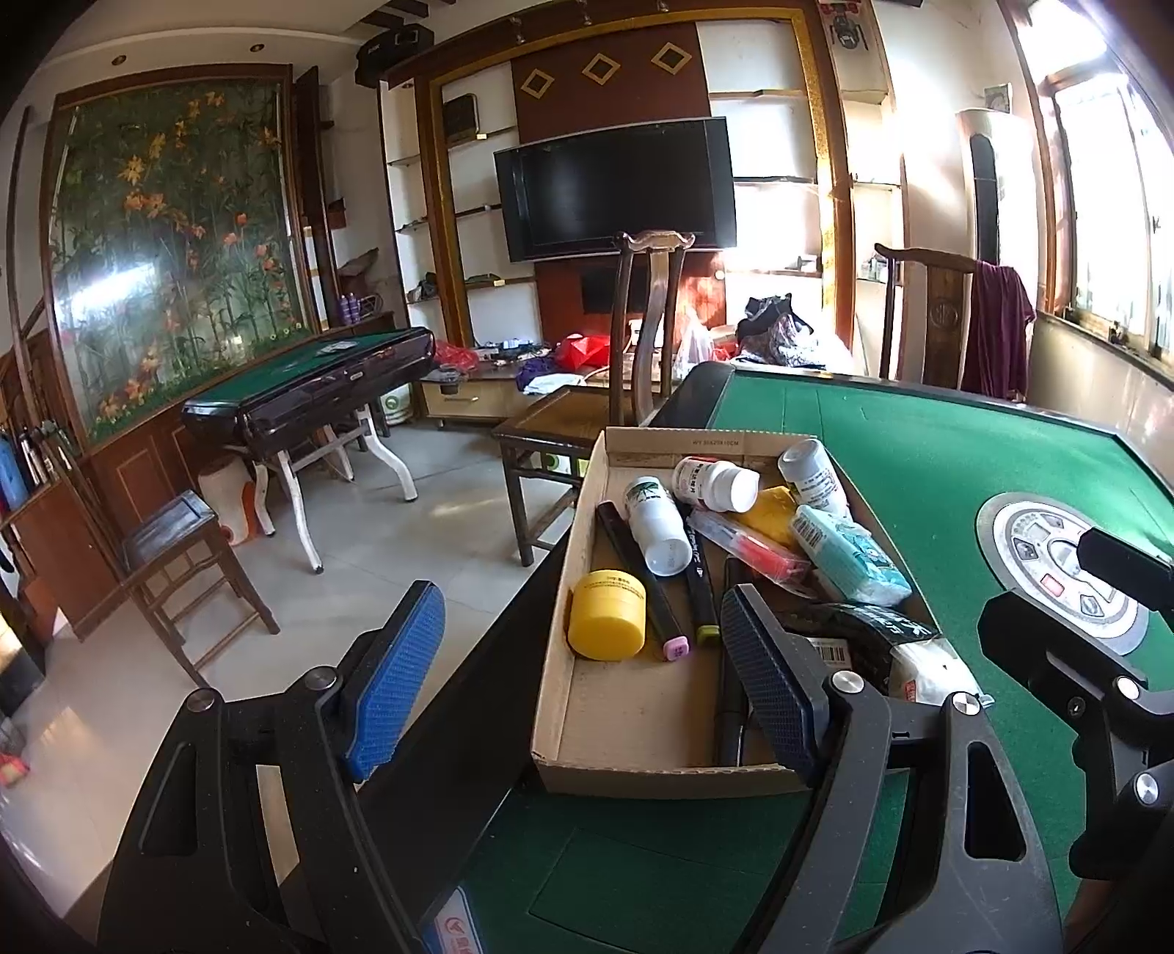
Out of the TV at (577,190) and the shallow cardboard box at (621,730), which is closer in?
shallow cardboard box

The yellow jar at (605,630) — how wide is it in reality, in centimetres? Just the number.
3.7

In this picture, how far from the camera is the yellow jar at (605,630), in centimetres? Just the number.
21.5

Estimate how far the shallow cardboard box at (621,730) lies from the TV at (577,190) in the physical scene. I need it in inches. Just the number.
94.9

